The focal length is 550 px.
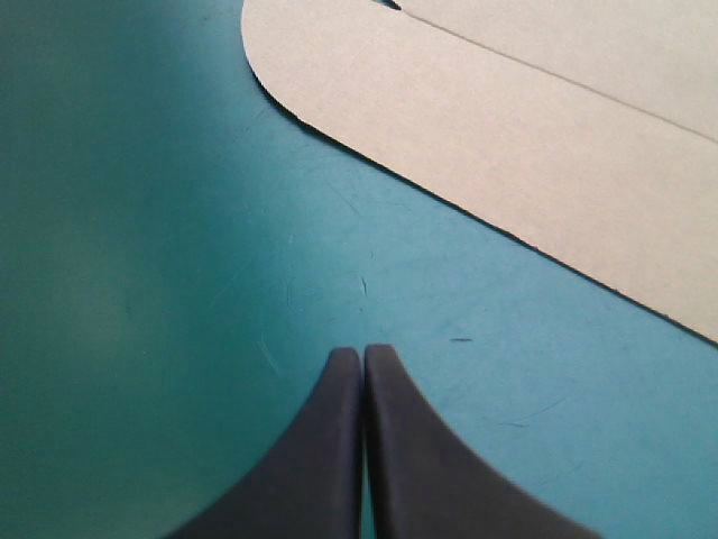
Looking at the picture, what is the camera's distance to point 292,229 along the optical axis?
0.28 m

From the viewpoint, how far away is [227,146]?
1.009 feet

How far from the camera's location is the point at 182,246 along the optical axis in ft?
0.92

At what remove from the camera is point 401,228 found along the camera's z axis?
0.905 ft

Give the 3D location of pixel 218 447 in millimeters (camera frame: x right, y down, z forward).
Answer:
(-57, 87, 235)

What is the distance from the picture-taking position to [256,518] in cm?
6.2

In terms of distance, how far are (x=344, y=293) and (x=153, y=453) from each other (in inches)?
4.18

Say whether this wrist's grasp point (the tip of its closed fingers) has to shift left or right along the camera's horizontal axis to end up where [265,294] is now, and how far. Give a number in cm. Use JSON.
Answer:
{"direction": "left", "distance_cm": 4.4}

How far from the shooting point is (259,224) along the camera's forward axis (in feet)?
0.93

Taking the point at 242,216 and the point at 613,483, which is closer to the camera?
the point at 613,483

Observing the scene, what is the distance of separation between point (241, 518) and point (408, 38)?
314 mm

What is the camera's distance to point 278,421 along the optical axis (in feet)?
0.78

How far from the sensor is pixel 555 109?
0.30 metres

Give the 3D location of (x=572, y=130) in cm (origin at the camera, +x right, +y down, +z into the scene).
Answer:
(11.5, -5.8, 29.4)

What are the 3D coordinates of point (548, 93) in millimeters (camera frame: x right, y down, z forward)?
(106, -81, 306)

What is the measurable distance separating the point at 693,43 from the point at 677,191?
0.10m

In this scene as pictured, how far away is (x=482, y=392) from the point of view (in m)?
0.24

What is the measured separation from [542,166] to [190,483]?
0.22 meters

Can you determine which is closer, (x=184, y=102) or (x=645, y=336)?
(x=645, y=336)

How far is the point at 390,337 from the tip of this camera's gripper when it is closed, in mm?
132

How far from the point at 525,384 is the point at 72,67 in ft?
1.04

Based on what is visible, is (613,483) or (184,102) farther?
(184,102)

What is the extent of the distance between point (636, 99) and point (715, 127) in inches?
1.59

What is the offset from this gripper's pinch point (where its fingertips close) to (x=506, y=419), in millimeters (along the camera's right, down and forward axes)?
(61, 42, 112)

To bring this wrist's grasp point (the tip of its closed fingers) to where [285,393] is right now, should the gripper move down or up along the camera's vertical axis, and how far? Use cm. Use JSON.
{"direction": "down", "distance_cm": 3.5}
